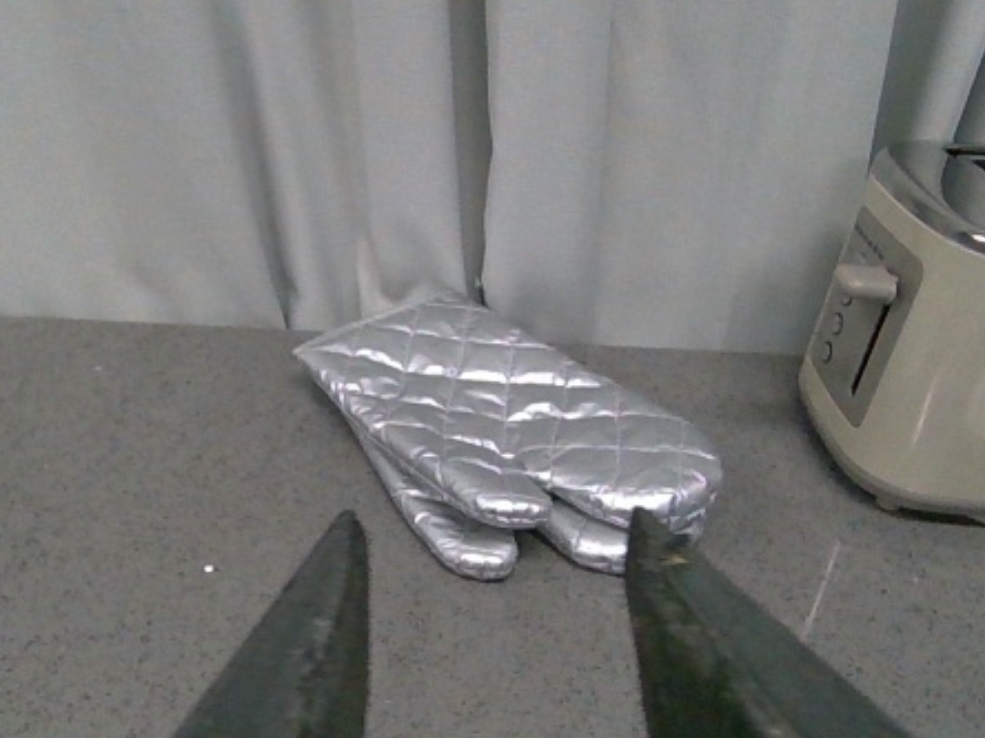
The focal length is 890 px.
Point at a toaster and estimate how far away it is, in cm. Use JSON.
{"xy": [955, 371], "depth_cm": 47.6}
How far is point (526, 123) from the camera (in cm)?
59.1
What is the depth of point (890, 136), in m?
0.607
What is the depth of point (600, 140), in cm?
60.4
